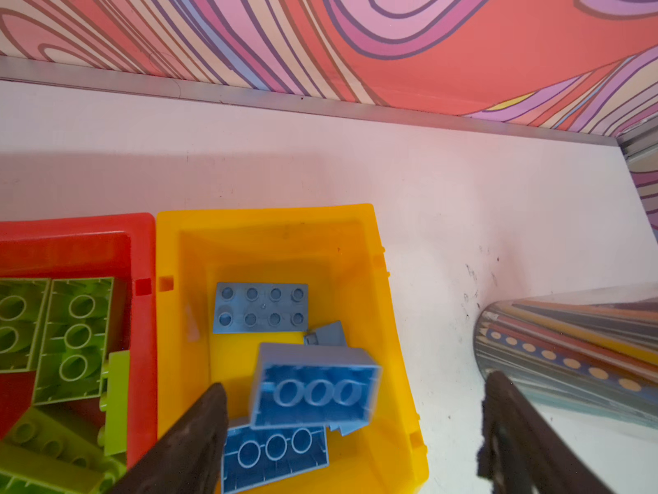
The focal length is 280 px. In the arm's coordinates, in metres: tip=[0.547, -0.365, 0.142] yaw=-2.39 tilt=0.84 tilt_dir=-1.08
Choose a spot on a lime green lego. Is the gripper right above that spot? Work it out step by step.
Lime green lego: at (20, 474)
Spot straight below the gripper: (298, 383)
Error right in the image: about -0.122 m
Error up in the image: about -0.035 m
Image right, in the arm's axes = (cos(yaw), sin(yaw)) = (cos(-2.39), sin(-2.39)) = (-0.731, -0.683)
Image up, in the arm's axes = (-sin(yaw), cos(yaw)) = (0.683, -0.731)
Move = error right * image right + error up * image up = -0.122 * (-0.731, -0.683) + (-0.035) * (0.683, -0.731) = (0.065, 0.109) m
Goal = tip + move = (0.547, -0.365) + (0.065, 0.109) = (0.612, -0.256) m
Distance to move = sqrt(0.065^2 + 0.109^2) = 0.127 m
Lined up (within 0.02 m)? 0.127 >= 0.02, so no
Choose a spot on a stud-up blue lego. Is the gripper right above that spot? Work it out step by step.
Stud-up blue lego: at (253, 307)
Spot straight below the gripper: (298, 383)
Error right in the image: about -0.024 m
Error up in the image: about 0.040 m
Image right, in the arm's axes = (cos(yaw), sin(yaw)) = (cos(-2.39), sin(-2.39)) = (-0.731, -0.683)
Image up, in the arm's axes = (-sin(yaw), cos(yaw)) = (0.683, -0.731)
Move = error right * image right + error up * image up = -0.024 * (-0.731, -0.683) + 0.040 * (0.683, -0.731) = (0.045, -0.013) m
Goal = tip + move = (0.547, -0.365) + (0.045, -0.013) = (0.592, -0.378) m
Distance to move = sqrt(0.045^2 + (-0.013)^2) = 0.047 m
Lined up (within 0.02 m)? 0.047 >= 0.02, so no
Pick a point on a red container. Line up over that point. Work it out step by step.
Red container: at (100, 245)
Spot straight below the gripper: (298, 383)
Error right in the image: about -0.103 m
Error up in the image: about 0.062 m
Image right, in the arm's axes = (cos(yaw), sin(yaw)) = (cos(-2.39), sin(-2.39)) = (-0.731, -0.683)
Image up, in the arm's axes = (-sin(yaw), cos(yaw)) = (0.683, -0.731)
Move = error right * image right + error up * image up = -0.103 * (-0.731, -0.683) + 0.062 * (0.683, -0.731) = (0.118, 0.025) m
Goal = tip + move = (0.547, -0.365) + (0.118, 0.025) = (0.665, -0.340) m
Distance to move = sqrt(0.118^2 + 0.025^2) = 0.121 m
Lined up to begin with (within 0.02 m)? 0.121 >= 0.02, so no
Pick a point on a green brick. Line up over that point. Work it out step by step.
Green brick: at (86, 302)
Spot straight below the gripper: (298, 383)
Error right in the image: about -0.122 m
Error up in the image: about 0.040 m
Image right, in the arm's axes = (cos(yaw), sin(yaw)) = (cos(-2.39), sin(-2.39)) = (-0.731, -0.683)
Image up, in the arm's axes = (-sin(yaw), cos(yaw)) = (0.683, -0.731)
Move = error right * image right + error up * image up = -0.122 * (-0.731, -0.683) + 0.040 * (0.683, -0.731) = (0.117, 0.054) m
Goal = tip + move = (0.547, -0.365) + (0.117, 0.054) = (0.664, -0.311) m
Distance to move = sqrt(0.117^2 + 0.054^2) = 0.129 m
Lined up to begin with (within 0.02 m)? 0.129 >= 0.02, so no
